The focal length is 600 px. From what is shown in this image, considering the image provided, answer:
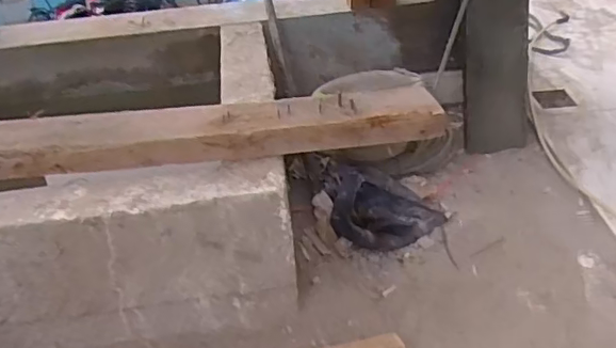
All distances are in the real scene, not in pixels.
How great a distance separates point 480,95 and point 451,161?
181mm

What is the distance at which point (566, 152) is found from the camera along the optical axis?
1.478 m

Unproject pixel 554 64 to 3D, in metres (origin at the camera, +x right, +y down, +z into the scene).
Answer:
(0.756, -0.335, 1.843)

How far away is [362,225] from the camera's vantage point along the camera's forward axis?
124.6 centimetres

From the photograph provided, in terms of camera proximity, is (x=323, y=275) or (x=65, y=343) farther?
(x=323, y=275)

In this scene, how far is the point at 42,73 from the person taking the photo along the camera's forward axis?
1.499 metres

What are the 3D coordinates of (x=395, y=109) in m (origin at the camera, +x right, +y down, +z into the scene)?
(0.146, -0.107, 1.000)

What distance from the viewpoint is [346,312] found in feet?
3.586

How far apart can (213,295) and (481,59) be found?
2.903 feet

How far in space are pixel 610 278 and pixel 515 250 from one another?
0.177 metres

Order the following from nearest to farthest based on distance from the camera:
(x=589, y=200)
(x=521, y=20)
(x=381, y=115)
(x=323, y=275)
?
(x=381, y=115)
(x=323, y=275)
(x=589, y=200)
(x=521, y=20)

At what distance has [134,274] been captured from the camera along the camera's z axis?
3.193 feet

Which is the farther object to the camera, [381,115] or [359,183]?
[359,183]

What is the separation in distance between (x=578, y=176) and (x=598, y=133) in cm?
21.3

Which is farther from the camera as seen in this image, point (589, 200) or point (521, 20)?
point (521, 20)

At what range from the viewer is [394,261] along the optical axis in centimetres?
119.0

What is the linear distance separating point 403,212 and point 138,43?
78.1 cm

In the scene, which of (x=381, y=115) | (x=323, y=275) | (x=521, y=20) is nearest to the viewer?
(x=381, y=115)

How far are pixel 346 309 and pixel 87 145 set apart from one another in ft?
1.751

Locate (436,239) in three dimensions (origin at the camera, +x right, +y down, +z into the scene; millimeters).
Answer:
(266, 136, 1245)

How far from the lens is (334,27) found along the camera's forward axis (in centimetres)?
153.7

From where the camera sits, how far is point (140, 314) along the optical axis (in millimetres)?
1032

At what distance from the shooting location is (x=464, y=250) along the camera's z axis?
1220 millimetres
